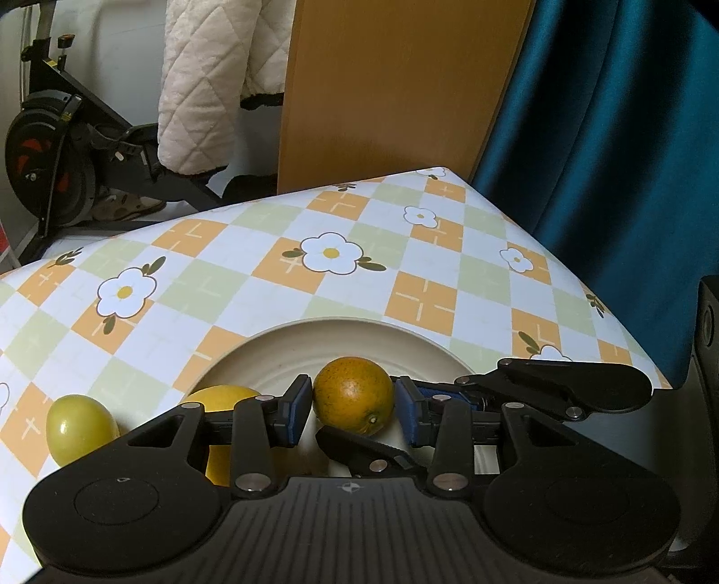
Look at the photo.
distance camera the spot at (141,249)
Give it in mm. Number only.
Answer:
260
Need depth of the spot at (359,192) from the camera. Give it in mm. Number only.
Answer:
370
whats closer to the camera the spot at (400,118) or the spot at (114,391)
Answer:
spot at (114,391)
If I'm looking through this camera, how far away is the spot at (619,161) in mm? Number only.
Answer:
307
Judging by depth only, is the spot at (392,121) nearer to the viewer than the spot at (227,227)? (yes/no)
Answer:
No.
